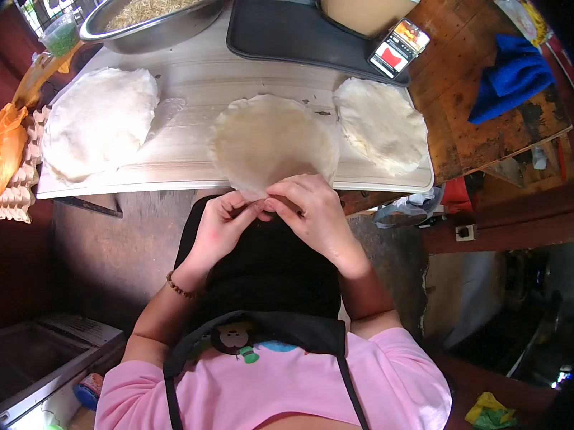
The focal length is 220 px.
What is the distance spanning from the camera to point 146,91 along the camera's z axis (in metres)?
0.249

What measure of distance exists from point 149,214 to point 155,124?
82.2 centimetres

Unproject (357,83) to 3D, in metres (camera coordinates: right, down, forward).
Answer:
(0.145, -0.262, 0.367)

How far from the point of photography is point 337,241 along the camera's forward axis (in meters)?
0.269

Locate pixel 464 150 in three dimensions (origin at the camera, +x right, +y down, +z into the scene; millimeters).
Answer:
(345, -121, 307)

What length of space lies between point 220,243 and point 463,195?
879mm

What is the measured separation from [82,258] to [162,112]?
3.688 feet

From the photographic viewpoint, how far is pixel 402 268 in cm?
119.1

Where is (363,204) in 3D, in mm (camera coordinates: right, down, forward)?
(265, -38, 729)

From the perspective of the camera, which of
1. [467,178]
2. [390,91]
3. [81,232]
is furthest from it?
[81,232]

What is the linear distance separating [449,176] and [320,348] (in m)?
0.405

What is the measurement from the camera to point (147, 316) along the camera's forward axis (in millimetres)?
269

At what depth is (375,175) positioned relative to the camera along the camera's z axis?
1.215 ft

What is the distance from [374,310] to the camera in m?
0.331

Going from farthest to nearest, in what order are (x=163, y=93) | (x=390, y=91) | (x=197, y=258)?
1. (x=390, y=91)
2. (x=163, y=93)
3. (x=197, y=258)

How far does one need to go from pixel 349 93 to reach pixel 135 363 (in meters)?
0.552

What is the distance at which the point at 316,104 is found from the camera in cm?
36.9

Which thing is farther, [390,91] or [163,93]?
[390,91]

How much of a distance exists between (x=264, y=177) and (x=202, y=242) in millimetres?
135

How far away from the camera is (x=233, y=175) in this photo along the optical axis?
0.952 ft

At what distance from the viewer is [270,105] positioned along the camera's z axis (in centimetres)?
35.1

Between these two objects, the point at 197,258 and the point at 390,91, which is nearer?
the point at 197,258

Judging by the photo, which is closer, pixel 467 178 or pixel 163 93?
pixel 163 93
